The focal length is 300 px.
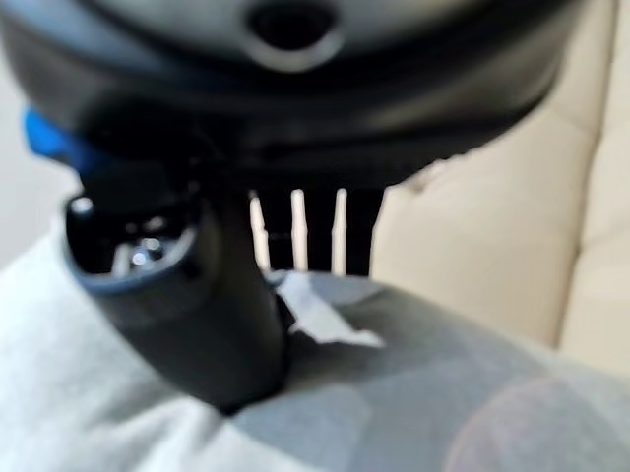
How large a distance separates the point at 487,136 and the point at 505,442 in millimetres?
75

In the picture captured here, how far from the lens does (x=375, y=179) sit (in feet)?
0.236

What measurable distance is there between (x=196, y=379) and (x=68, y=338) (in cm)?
5.4

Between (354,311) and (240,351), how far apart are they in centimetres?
4.4

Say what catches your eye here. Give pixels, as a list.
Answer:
- cushion (413, 393)

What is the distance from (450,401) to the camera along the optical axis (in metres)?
0.081

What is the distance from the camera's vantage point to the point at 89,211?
61 mm

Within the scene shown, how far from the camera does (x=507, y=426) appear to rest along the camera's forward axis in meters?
0.077

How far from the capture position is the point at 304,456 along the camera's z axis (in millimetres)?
78

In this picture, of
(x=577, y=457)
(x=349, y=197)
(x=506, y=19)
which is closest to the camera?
(x=506, y=19)

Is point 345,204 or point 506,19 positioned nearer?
point 506,19

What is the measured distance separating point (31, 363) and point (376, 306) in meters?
0.111

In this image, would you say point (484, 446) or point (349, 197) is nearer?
point (484, 446)

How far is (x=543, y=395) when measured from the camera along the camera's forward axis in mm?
81

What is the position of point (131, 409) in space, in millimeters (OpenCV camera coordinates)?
(-53, 47, 86)

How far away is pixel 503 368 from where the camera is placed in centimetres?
8.7

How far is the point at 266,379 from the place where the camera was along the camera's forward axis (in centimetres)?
8.4

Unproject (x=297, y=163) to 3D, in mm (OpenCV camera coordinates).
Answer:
(-3, -17, 63)
